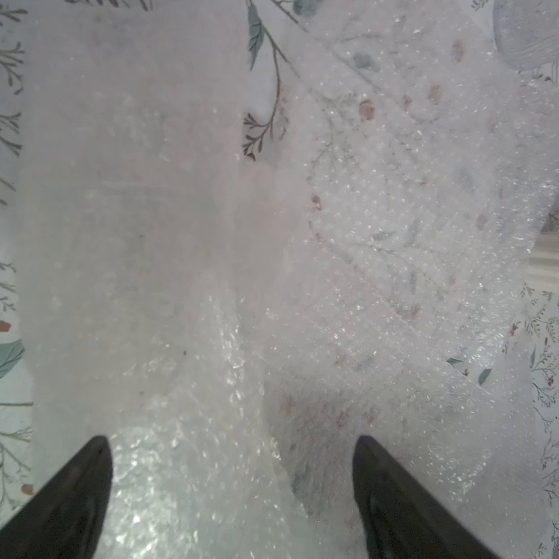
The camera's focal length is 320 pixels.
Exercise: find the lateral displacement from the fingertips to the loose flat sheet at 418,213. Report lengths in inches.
right 5.7
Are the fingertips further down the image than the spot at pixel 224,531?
no
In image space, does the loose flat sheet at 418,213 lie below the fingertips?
no
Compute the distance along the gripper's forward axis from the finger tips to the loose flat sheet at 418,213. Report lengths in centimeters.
18.3
